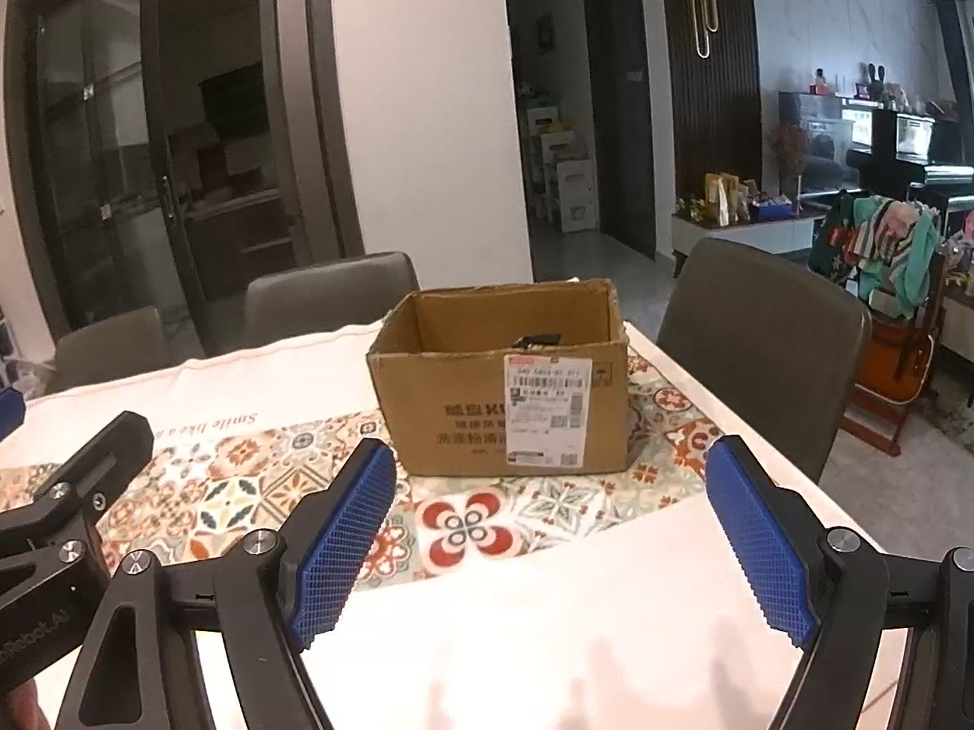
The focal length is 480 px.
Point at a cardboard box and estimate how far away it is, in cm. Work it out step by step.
Location: (471, 402)
Edges: (376, 389), (626, 374)
Span in the image = sqrt((626 - 376)**2 + (389 - 374)**2) = 250 px
Actual span ~ 22.4 cm
Depth = focal length * actual span / span in the image = 480 * 22.4 / 250 = 43.0 cm
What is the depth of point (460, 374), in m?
0.403
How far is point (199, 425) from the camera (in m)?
0.555
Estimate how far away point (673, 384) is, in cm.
58.1
